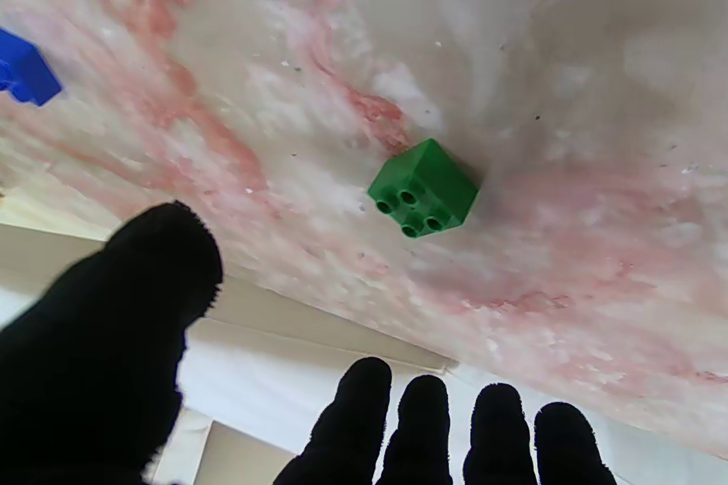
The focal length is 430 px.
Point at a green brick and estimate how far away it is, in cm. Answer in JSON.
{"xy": [423, 188], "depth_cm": 17.9}
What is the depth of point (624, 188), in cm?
16.0
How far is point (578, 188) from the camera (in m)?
0.170
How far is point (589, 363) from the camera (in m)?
0.291
